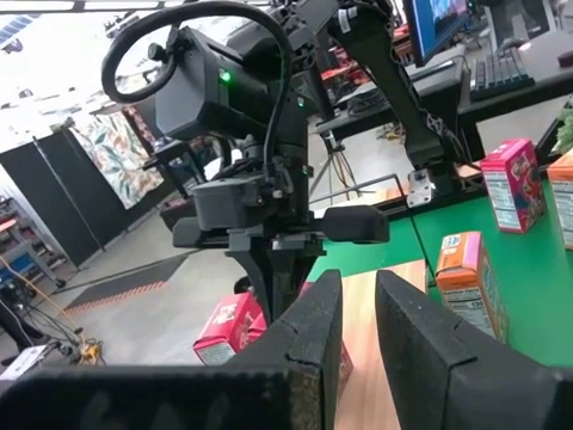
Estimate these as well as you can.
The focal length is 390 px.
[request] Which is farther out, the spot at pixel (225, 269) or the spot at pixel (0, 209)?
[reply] The spot at pixel (0, 209).
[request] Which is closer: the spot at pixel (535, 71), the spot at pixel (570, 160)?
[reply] The spot at pixel (570, 160).
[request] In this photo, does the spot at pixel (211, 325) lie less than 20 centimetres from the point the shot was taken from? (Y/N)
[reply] N.
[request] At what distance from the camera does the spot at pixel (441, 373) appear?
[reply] 5.8 centimetres.
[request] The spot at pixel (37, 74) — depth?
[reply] 524.2 centimetres.
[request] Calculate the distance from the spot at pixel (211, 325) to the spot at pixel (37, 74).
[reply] 606.1 centimetres.
